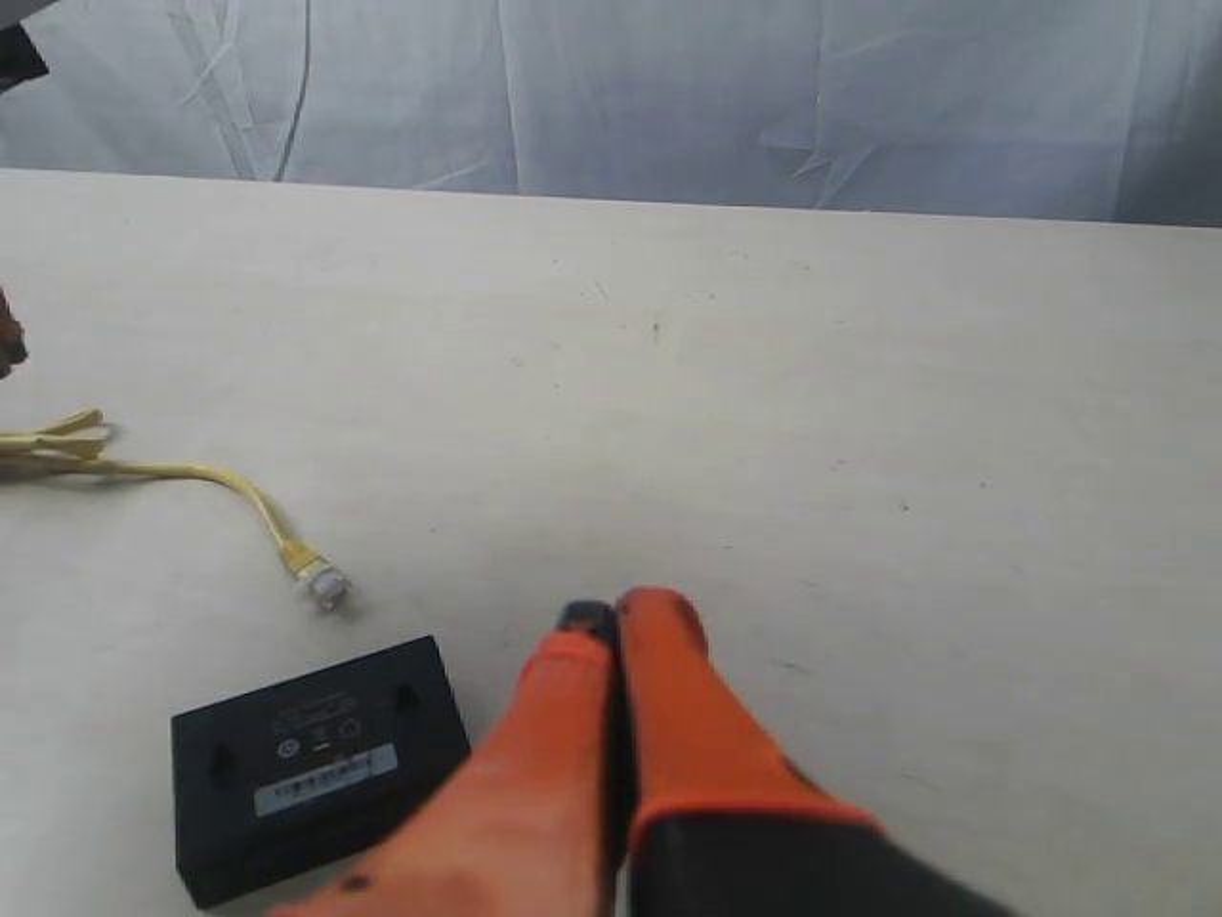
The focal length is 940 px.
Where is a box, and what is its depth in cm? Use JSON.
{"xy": [316, 767], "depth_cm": 28.1}
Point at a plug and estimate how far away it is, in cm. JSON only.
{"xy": [327, 583], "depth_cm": 36.7}
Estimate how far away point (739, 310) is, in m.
0.550
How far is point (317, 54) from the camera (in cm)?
83.0
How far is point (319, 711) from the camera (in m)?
0.297
